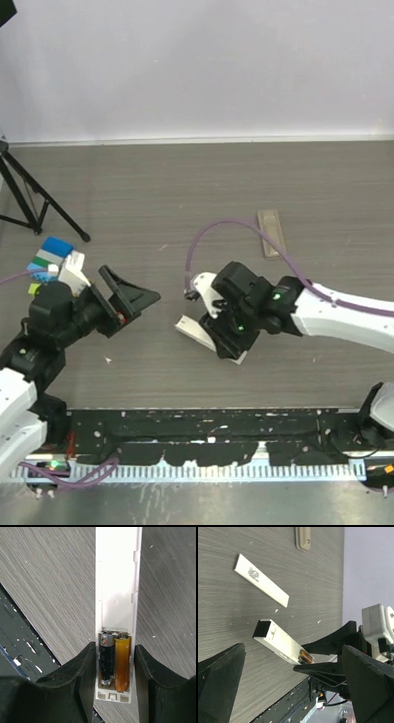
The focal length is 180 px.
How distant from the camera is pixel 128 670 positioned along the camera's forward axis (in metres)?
0.13

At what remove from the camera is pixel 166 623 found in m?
0.19

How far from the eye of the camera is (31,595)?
8.85 inches

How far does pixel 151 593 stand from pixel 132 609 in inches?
2.93

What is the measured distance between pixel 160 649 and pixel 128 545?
129 mm

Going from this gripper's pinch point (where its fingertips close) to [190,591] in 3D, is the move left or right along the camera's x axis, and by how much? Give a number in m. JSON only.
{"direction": "right", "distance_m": 0.078}

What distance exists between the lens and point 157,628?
0.627ft

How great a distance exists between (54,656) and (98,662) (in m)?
0.12

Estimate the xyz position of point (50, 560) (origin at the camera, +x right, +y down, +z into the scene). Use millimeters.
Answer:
(-51, -71, 203)

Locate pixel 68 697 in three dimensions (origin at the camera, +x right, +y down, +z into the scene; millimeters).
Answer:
(-10, 26, 64)

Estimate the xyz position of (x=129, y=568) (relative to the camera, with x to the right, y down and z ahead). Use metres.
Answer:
(0.020, -0.037, 0.112)

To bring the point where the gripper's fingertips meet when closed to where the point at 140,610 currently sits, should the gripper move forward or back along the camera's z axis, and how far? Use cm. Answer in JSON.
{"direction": "forward", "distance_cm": 4.2}

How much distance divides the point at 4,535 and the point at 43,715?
220mm

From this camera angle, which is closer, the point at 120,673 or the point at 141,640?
the point at 120,673

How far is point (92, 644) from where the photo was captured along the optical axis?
0.14m

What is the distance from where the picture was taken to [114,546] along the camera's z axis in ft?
0.37

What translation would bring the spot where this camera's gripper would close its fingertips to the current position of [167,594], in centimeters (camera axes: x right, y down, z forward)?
(5.7, -5.0, 2.8)

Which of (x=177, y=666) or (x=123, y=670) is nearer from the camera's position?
(x=123, y=670)

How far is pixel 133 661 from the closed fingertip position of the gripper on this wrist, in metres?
0.02

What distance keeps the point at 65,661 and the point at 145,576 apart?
14.8cm

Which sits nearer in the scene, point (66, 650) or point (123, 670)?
point (123, 670)

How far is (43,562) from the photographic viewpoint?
206 mm

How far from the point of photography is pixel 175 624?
0.18 metres

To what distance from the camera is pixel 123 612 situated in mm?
121

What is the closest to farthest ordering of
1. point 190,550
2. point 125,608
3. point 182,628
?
1. point 125,608
2. point 190,550
3. point 182,628

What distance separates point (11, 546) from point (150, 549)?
15.6 centimetres

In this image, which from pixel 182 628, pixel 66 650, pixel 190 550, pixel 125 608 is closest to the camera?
pixel 125 608
